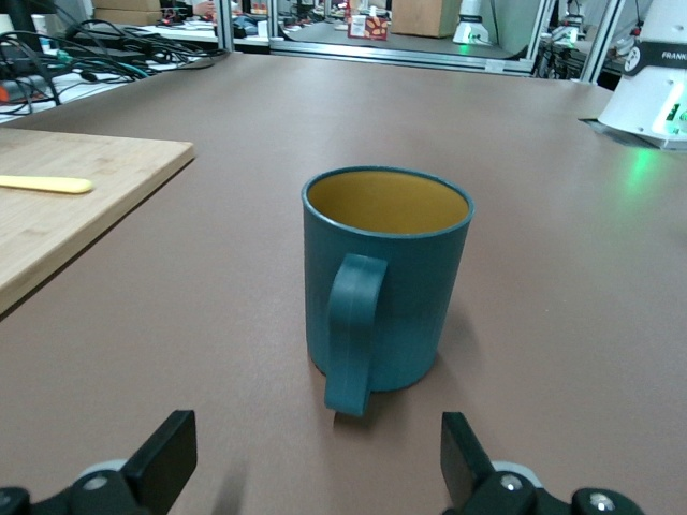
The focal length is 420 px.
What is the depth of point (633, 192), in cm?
49.7
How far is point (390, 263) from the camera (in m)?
0.170
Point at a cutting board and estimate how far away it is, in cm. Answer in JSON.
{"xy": [46, 227], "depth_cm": 30.4}
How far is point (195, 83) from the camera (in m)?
0.899
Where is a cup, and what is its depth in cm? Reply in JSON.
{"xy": [388, 343], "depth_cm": 19.4}
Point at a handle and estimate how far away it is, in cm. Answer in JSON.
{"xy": [354, 295], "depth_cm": 15.6}
